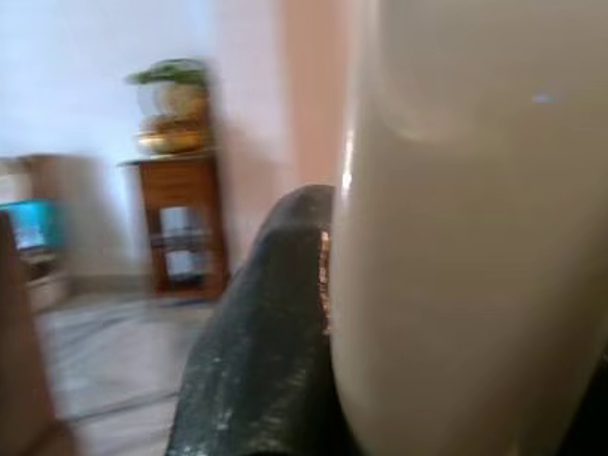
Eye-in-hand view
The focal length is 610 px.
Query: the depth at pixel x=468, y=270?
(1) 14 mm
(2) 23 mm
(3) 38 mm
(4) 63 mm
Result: 4
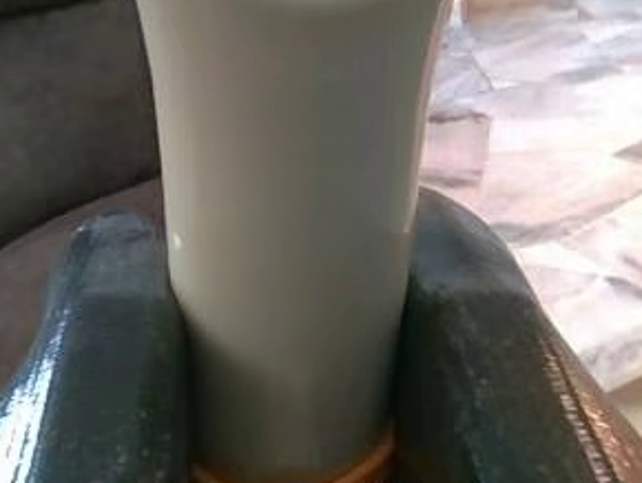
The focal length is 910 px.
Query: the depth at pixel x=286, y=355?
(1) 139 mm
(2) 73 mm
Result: 2
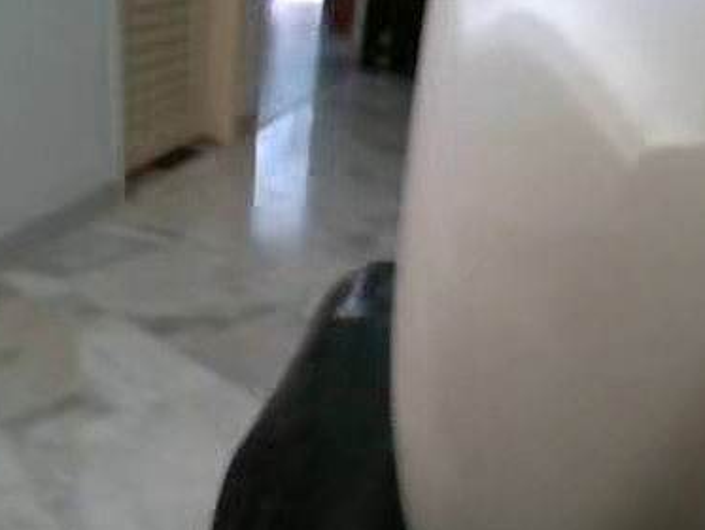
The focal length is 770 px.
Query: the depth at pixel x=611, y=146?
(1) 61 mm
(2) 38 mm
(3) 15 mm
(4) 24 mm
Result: 1
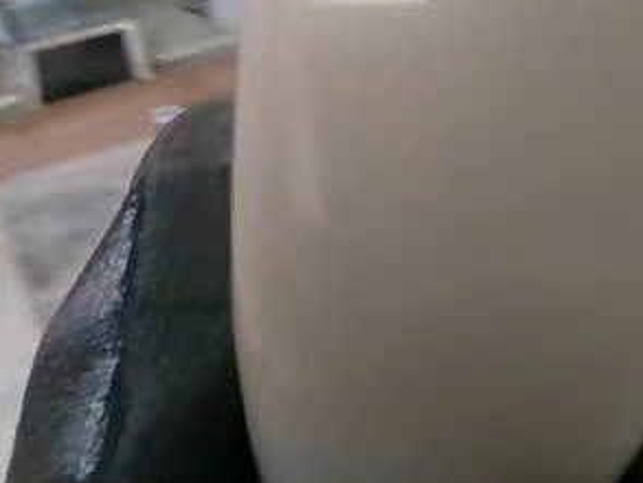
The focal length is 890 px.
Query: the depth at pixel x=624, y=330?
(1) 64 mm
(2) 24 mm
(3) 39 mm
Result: 1
